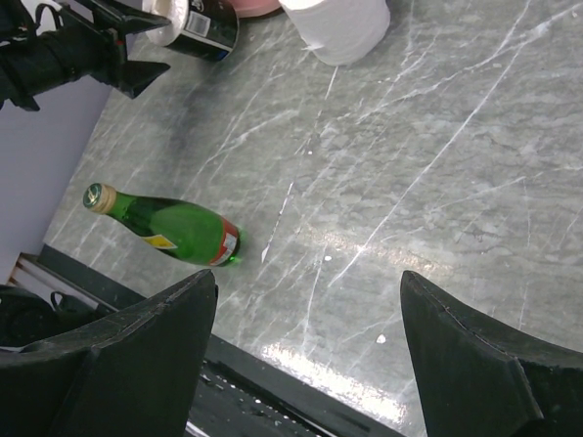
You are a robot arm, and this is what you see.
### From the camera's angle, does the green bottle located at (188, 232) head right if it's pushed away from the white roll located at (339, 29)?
No

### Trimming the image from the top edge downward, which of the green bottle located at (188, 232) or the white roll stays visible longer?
The green bottle

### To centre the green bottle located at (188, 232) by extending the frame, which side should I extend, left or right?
Left

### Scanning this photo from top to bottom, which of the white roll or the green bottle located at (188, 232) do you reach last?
The green bottle

